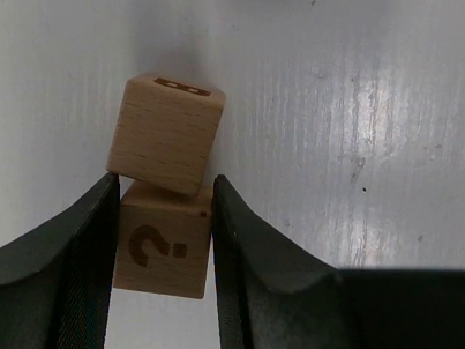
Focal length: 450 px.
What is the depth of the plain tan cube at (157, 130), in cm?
13.6
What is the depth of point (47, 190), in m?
0.175
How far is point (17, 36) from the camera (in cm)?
16.4
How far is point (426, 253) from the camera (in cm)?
16.4
